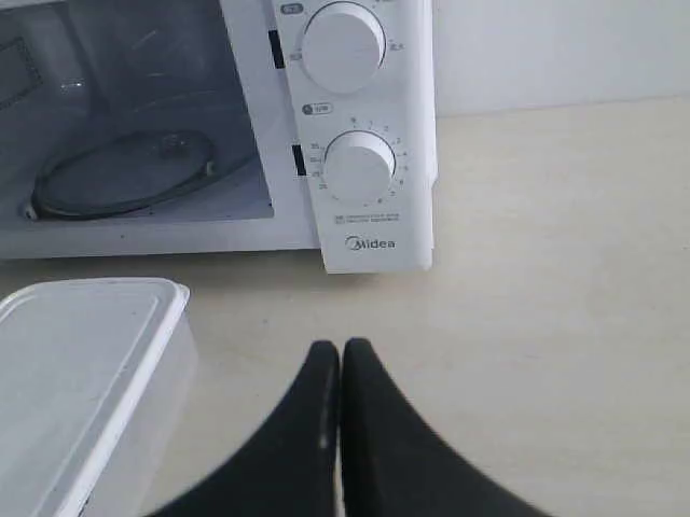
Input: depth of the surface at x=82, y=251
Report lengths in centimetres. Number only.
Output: 47.1
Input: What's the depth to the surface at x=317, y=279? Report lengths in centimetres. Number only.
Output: 43.5
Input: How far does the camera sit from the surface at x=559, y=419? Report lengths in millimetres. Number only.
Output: 300
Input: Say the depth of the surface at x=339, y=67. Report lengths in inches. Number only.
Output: 11.7
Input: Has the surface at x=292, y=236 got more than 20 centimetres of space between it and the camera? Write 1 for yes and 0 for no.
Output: 1
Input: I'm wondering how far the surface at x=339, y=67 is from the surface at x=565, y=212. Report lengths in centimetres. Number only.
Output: 26.6
